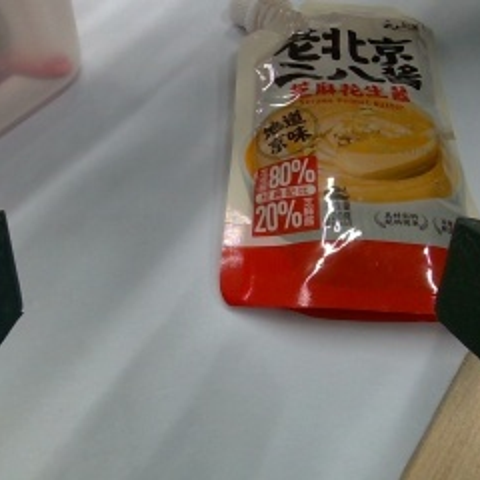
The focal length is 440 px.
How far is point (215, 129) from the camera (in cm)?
18.9
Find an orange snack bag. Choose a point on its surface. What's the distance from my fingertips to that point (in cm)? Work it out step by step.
Where the fingertips would meet: pixel (236, 247), depth ≈ 11.2 cm
Orange snack bag: pixel (347, 191), depth ≈ 14.3 cm
Forward = object depth - fingertip depth = 14.3 - 11.2 = 3.1 cm
Right of the fingertips ≈ 3.9 cm
Down from the fingertips ≈ -1.8 cm
Distance = sqrt(forward^2 + right^2 + down^2) = sqrt(3.1^2 + 3.9^2 + (-1.8)^2) = 5.3 cm
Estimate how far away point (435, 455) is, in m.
0.122
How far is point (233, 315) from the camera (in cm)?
14.6
